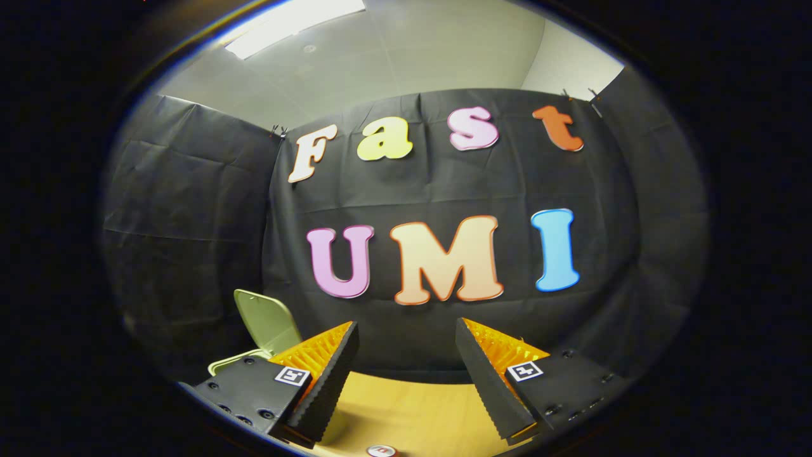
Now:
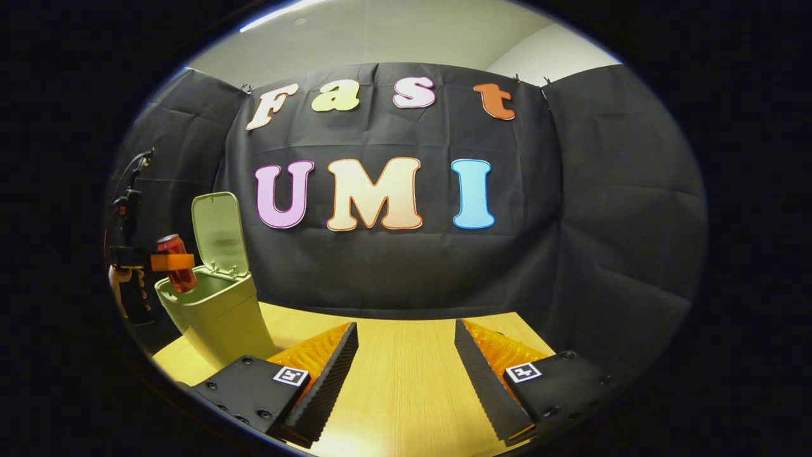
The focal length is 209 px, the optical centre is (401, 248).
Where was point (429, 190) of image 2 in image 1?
[509, 253]
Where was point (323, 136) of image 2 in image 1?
[379, 193]
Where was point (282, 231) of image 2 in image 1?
[345, 300]
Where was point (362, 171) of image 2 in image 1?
[431, 237]
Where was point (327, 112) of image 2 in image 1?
[378, 161]
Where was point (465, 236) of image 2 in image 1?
[549, 299]
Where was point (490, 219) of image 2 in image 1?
[574, 277]
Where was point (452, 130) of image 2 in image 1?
[526, 174]
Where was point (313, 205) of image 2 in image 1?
[377, 275]
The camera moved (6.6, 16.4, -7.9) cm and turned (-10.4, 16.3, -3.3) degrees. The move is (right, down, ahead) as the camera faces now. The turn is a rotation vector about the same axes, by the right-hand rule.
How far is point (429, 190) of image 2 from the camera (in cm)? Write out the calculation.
Match in image 1: (509, 253)
Lens distortion: too large to triangulate
Depth by eye ≈ 76.5 cm
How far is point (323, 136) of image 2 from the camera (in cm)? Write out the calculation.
Match in image 1: (379, 193)
Lens distortion: too large to triangulate
Depth by eye ≈ 72.5 cm
